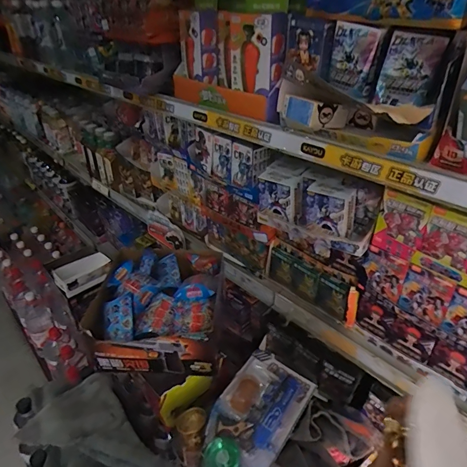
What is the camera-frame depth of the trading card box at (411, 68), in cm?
49.7
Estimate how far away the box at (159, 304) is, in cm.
74.4
